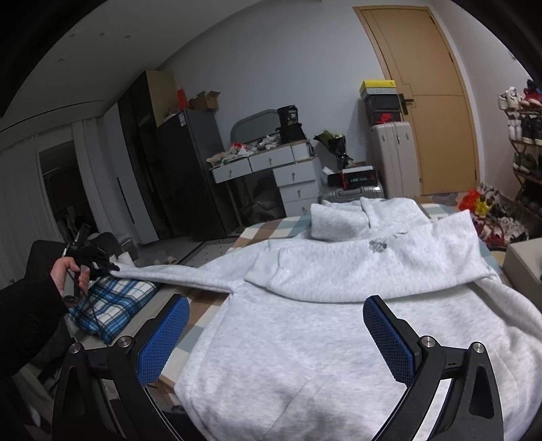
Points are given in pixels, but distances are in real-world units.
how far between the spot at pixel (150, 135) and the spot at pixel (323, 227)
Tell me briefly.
Around 2.524 metres, point to point.
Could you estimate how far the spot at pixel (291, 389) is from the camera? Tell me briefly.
Close to 0.165 metres.
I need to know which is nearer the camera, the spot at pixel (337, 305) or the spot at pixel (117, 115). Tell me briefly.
Going with the spot at pixel (337, 305).
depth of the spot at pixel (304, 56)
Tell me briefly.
1.466 metres from the camera.
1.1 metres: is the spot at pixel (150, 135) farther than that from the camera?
Yes.
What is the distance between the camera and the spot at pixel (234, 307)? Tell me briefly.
The spot at pixel (234, 307) sits about 0.300 metres away.
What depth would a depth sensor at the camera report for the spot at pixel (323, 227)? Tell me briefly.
Depth: 0.469 metres.
